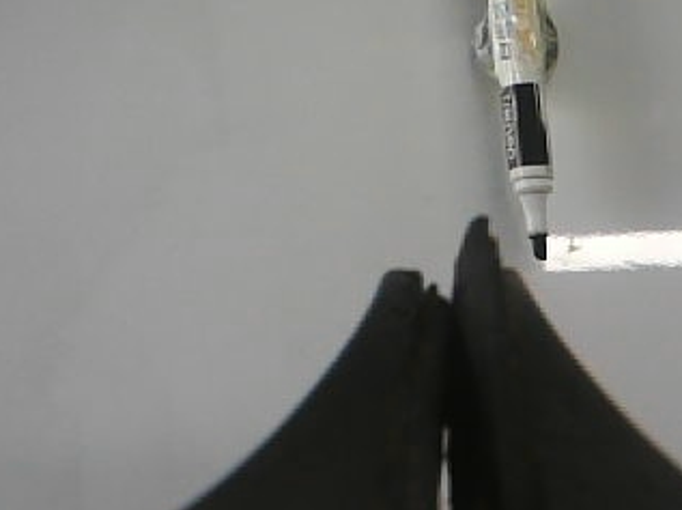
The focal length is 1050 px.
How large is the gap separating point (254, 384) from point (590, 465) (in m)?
0.301

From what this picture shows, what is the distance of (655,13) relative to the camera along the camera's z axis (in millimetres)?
367

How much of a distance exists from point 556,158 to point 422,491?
297 millimetres

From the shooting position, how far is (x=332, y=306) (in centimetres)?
37.5

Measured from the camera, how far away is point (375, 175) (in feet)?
1.235

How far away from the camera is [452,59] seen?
37.5 centimetres

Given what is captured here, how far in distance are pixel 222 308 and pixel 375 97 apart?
0.298 feet

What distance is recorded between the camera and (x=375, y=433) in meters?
0.088

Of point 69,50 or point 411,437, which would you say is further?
point 69,50

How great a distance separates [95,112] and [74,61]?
0.021 meters

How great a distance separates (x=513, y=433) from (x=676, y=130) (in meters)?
0.300

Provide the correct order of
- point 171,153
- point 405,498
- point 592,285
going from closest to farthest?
point 405,498 → point 592,285 → point 171,153

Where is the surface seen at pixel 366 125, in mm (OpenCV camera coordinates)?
(9, -46, 378)

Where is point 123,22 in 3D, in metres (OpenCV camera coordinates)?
(-0.080, -0.086, 0.393)

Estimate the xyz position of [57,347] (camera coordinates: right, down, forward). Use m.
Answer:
(-0.097, 0.030, 0.387)

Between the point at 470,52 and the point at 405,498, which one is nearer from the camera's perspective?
the point at 405,498

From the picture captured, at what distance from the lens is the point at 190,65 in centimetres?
38.8

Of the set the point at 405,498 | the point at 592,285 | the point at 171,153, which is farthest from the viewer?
the point at 171,153

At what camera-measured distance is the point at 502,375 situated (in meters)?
0.098

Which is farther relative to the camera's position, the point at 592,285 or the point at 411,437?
the point at 592,285

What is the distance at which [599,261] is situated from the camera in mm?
363

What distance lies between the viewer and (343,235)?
376 mm

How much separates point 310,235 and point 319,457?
295 millimetres
